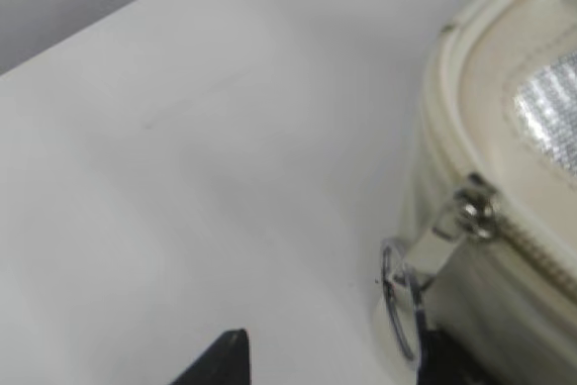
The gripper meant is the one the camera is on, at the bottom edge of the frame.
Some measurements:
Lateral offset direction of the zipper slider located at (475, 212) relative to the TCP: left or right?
right
